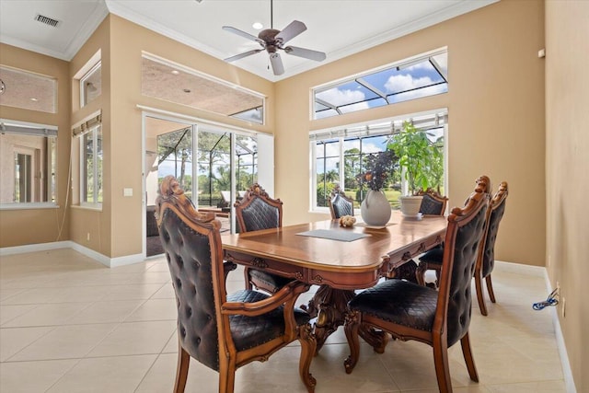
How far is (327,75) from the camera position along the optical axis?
5539 mm

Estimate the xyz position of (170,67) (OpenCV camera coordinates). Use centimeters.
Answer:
(-203, -211, 470)

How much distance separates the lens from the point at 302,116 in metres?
5.94

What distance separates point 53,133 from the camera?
532 centimetres

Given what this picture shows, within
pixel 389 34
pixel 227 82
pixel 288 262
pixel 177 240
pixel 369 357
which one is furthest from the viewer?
pixel 227 82

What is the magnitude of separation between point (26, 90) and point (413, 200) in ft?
21.7

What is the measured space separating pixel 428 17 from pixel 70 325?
5557 millimetres

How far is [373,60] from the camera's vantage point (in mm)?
4914

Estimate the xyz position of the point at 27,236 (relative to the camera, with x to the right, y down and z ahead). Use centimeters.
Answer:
(-467, 69, 501)

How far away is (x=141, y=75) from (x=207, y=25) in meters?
1.26

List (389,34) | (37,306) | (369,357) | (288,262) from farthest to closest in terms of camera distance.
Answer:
(389,34) > (37,306) > (369,357) > (288,262)

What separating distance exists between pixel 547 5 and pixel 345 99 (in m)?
2.92

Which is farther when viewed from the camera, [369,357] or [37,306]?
[37,306]

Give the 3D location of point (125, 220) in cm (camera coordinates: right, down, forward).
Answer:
(-244, 35, 416)

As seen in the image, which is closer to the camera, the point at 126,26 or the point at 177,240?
the point at 177,240

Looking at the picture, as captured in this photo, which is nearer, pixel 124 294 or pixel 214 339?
pixel 214 339

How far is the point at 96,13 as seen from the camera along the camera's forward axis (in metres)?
4.13

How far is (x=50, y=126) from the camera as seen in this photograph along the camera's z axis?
17.2 feet

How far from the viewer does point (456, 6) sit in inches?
155

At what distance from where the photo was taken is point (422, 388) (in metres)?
1.52

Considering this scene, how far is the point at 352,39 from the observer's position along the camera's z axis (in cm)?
482

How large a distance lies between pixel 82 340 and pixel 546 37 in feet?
17.3

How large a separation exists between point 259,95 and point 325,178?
90.7 inches
